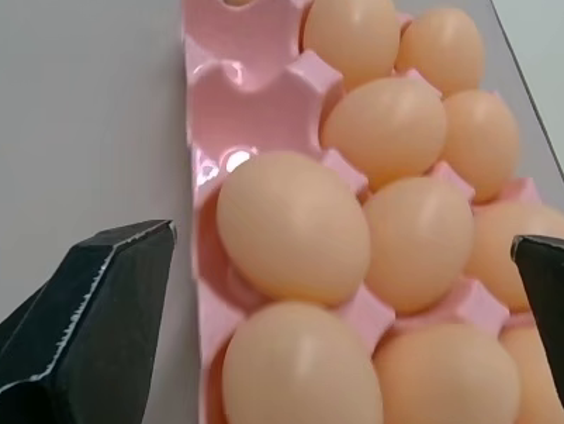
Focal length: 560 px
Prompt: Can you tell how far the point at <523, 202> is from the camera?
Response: Its depth is about 0.20 meters.

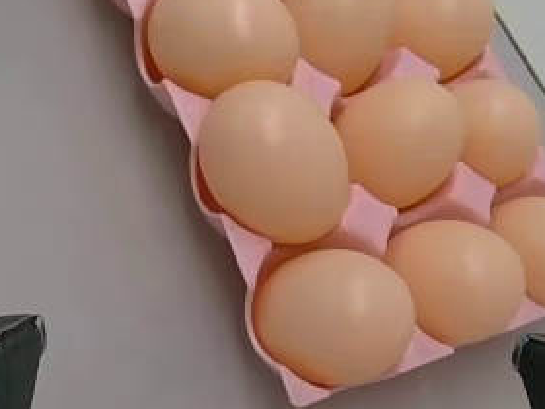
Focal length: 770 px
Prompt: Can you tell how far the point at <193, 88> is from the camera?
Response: Its depth is about 0.23 meters.

